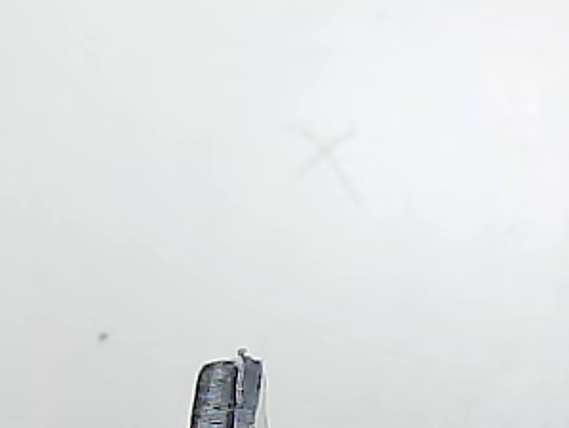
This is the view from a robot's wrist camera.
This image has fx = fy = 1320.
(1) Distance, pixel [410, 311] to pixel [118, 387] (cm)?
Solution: 5.3cm
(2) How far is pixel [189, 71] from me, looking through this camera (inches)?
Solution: 9.7in
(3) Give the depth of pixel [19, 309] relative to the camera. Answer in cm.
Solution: 22.8cm
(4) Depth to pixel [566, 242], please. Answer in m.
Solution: 0.236m
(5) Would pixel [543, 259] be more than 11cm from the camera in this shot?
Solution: Yes
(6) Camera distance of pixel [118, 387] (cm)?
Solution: 22.3cm
